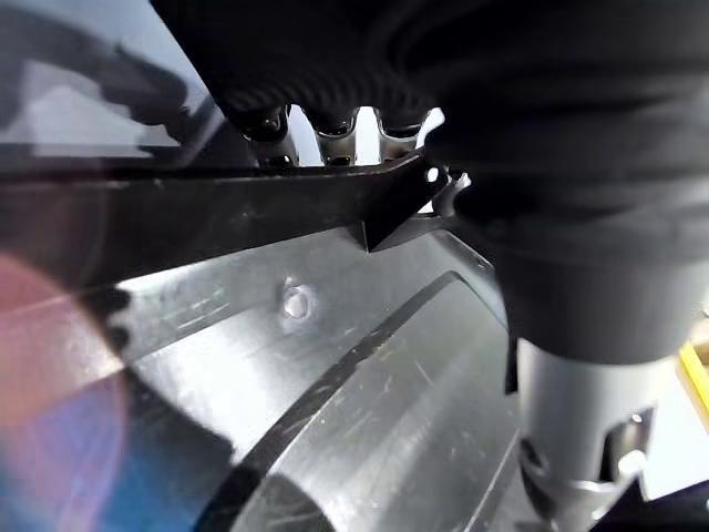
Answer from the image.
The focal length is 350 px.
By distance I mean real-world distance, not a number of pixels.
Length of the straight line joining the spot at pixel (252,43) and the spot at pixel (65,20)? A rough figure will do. about 11 cm
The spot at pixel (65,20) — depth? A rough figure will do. about 12 cm
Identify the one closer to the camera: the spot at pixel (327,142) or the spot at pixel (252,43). the spot at pixel (252,43)
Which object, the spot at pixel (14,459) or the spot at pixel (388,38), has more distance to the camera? the spot at pixel (14,459)
